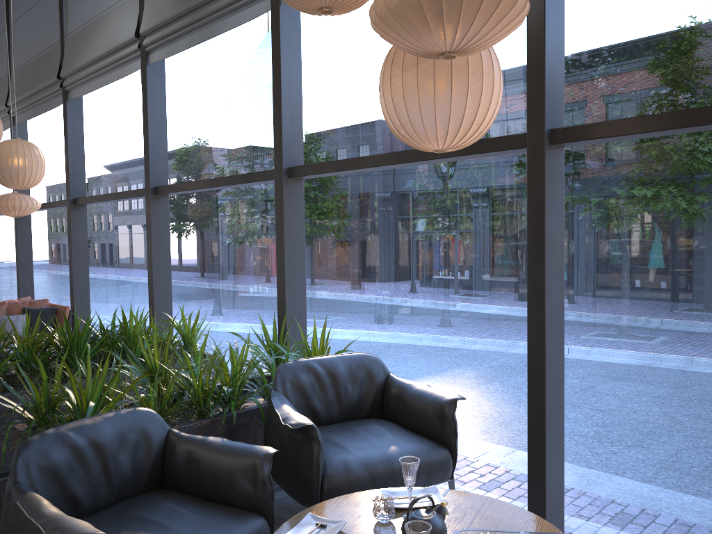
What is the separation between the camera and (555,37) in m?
3.06

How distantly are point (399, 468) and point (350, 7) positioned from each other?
2.10 meters

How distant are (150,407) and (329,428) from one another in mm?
966

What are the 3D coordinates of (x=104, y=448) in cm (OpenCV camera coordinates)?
(-109, 79, 268)

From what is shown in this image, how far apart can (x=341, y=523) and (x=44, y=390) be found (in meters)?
1.69

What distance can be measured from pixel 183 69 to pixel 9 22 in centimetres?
473

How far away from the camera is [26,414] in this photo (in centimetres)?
327

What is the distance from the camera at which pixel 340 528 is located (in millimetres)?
2282

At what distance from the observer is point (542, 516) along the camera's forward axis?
311cm

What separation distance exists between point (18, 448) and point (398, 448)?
1708 mm

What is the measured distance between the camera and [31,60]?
8161mm

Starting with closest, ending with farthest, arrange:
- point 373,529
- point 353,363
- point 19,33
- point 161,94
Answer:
point 373,529
point 353,363
point 161,94
point 19,33

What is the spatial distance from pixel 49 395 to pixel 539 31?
125 inches

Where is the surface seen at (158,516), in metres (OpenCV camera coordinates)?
(-0.81, 1.02, 2.53)

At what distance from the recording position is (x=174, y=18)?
5406 millimetres

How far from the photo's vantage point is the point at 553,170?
3071 millimetres

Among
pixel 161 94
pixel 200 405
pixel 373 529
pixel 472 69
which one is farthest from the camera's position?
pixel 161 94

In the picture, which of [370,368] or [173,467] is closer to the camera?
[173,467]

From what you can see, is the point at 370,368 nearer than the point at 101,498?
No

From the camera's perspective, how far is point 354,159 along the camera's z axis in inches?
158

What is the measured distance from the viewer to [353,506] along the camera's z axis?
251 centimetres

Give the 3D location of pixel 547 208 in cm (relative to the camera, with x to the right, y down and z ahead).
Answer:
(94, -29, 304)

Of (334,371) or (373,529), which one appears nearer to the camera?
(373,529)
